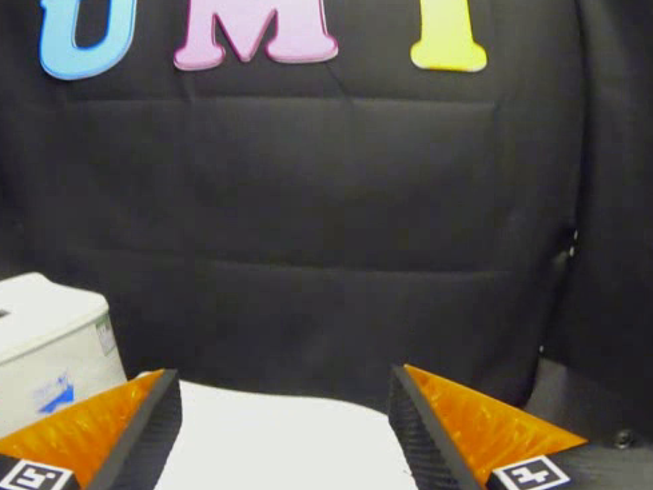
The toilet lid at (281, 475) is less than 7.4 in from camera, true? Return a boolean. False
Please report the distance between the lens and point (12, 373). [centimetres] Seen from the camera, point (12, 373) lies at a depth of 38.7 cm.
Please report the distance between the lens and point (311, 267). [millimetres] The estimated depth of point (311, 267) from the camera is 879 mm.
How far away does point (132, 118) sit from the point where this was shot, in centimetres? The camera sees point (132, 118) at a depth of 84.1 cm.
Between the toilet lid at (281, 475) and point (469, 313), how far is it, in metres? The actual distance between point (469, 313) and the toilet lid at (281, 475) is close to 0.590 m.
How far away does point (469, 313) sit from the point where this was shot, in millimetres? The range from the camera to point (469, 313) is 893 mm.
